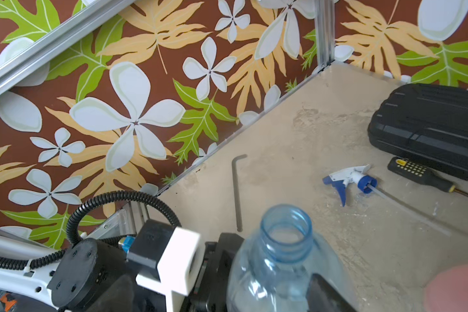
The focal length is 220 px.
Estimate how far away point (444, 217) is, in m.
0.354
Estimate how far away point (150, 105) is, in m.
0.553
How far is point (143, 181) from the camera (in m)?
0.665
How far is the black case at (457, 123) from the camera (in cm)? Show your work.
True size ≈ 14.5 cm
Opposite edges: (446, 173), (465, 90)
Size in the image = √((465 - 446)² + (173 - 90)²) = 85 px
Depth = focal length · true size / size in the image = 220 · 14.5 / 85 = 37.5 cm
